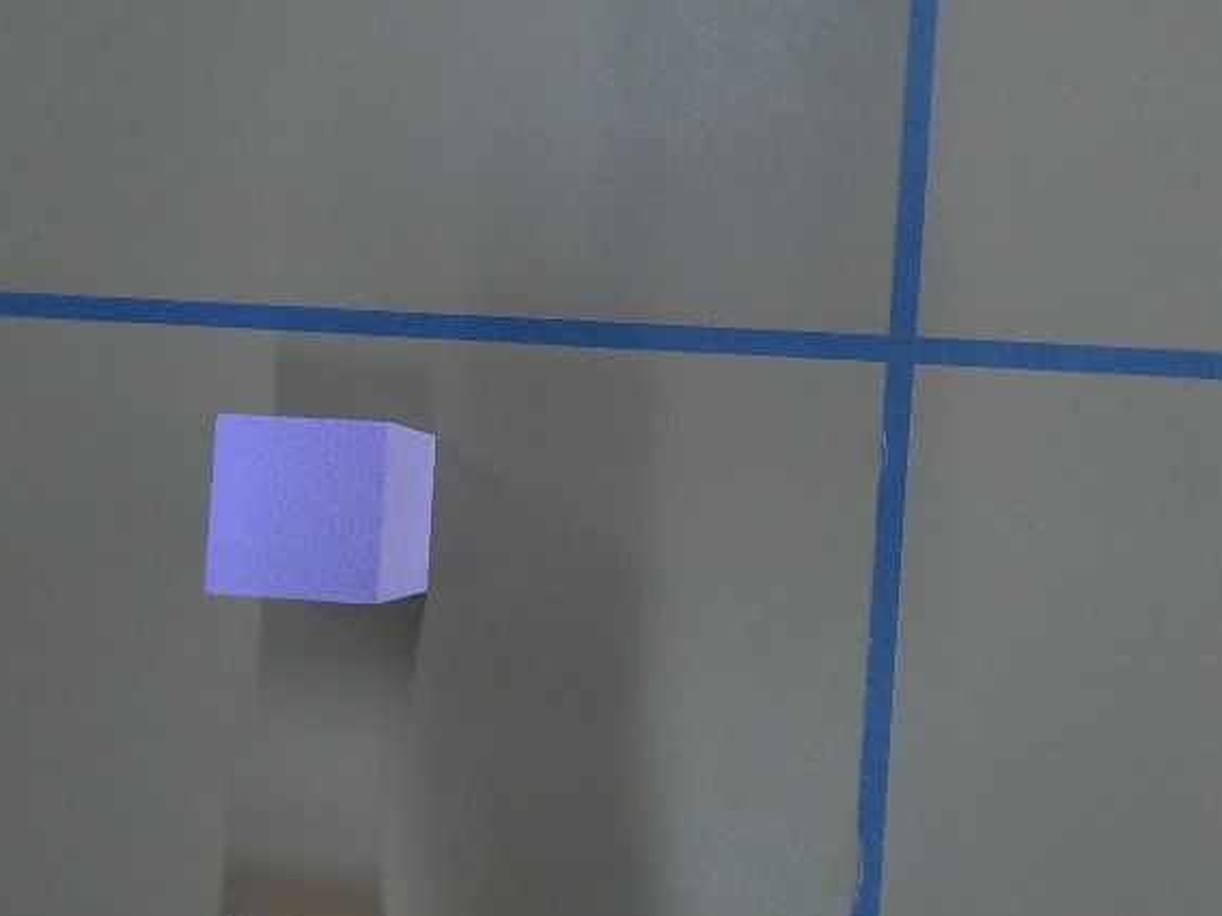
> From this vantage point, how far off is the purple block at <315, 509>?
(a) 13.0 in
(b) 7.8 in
a
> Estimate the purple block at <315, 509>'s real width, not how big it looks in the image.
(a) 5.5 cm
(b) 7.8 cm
b
